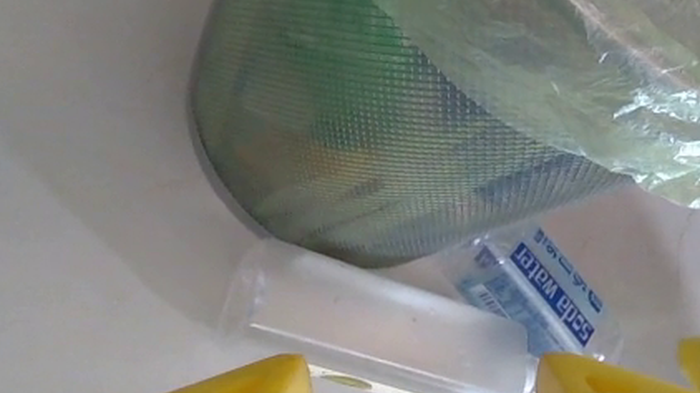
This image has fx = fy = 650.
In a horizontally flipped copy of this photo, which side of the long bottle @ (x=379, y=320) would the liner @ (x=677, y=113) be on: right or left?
left
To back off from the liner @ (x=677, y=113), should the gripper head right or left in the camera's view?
left
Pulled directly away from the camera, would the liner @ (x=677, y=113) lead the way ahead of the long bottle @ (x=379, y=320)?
no
